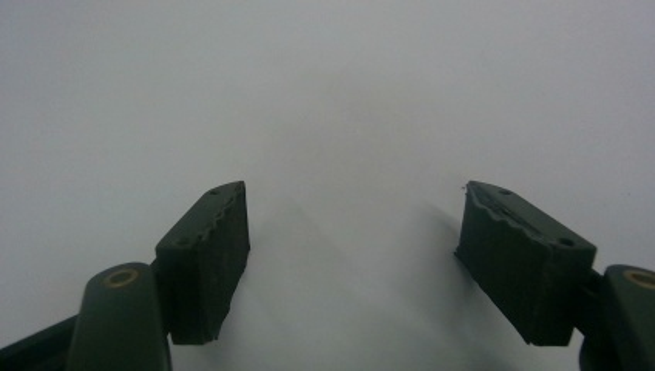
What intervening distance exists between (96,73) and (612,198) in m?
0.20

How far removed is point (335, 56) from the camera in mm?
146

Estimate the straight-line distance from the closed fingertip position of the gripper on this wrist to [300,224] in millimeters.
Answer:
19

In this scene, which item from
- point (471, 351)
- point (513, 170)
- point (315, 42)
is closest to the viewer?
point (471, 351)

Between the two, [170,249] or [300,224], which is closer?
[170,249]

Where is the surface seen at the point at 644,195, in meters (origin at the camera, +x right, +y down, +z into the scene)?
(0.108, 0.004, 0.113)

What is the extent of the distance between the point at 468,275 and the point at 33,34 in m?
0.21

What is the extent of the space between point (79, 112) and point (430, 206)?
0.14 meters

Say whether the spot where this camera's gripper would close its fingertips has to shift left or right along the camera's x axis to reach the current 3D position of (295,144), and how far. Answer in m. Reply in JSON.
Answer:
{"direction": "left", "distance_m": 0.020}

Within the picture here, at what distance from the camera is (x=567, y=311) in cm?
6.2

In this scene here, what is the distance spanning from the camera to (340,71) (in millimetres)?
142

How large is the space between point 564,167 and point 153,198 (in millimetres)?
146

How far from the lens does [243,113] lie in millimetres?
132

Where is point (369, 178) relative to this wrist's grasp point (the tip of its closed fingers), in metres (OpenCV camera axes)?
(0.007, -0.009, 0.008)

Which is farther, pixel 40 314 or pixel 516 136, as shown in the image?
pixel 516 136

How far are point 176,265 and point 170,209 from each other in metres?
0.06

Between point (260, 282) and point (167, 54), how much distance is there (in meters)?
0.11

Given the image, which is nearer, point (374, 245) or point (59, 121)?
point (374, 245)

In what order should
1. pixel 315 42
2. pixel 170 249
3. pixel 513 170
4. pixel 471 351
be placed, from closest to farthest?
pixel 170 249 < pixel 471 351 < pixel 513 170 < pixel 315 42

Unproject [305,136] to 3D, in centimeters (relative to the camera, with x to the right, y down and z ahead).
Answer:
(-0.8, -1.8, 12.7)

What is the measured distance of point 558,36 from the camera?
15.1cm

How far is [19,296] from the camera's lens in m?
0.10

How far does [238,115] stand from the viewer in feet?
0.43

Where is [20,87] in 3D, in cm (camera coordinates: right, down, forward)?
(-12.7, -4.1, 13.9)

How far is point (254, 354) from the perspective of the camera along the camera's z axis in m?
0.10

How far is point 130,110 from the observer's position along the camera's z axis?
5.32 inches

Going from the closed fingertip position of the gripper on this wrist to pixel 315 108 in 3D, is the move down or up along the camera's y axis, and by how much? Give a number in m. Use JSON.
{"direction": "up", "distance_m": 0.036}
